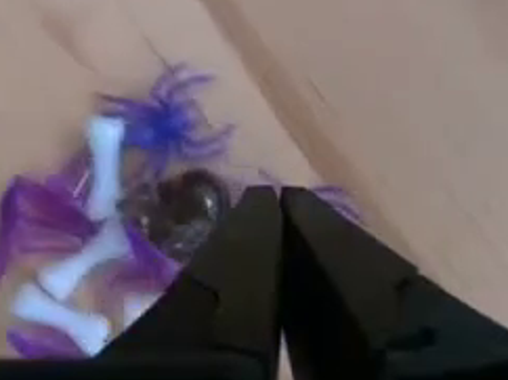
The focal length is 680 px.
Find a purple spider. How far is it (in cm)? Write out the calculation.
Location: (168, 131)
Edge pixels: (153, 84), (185, 160)
Span in the image = √((185 − 153)² + (160 − 84)²) = 82 px
Physical span ≈ 2.0 cm
Distance = focal length × physical span / span in the image = 680 × 2.0 / 82 = 16.6 cm
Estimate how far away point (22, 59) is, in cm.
16.8
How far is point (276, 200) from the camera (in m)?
0.098
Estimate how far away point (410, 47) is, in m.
0.159
